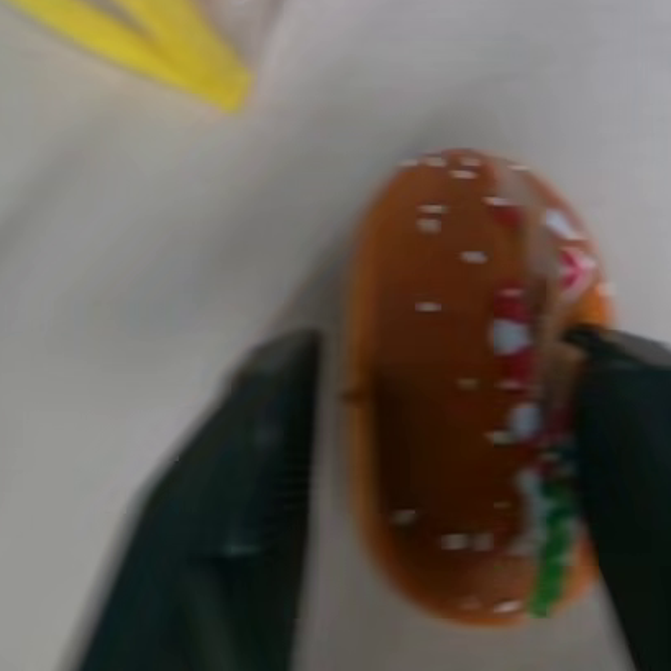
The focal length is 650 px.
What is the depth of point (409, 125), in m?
0.148
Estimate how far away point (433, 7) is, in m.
0.163
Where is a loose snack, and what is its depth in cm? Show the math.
Pixel: (468, 376)
Edges: (463, 623), (485, 153)
Span in the image = sqrt((485 - 463)^2 + (623 - 153)^2) = 471 px
Real span ≈ 7.2 cm
Distance from the camera = focal length * real span / span in the image = 650 * 7.2 / 471 = 9.9 cm
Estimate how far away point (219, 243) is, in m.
0.132
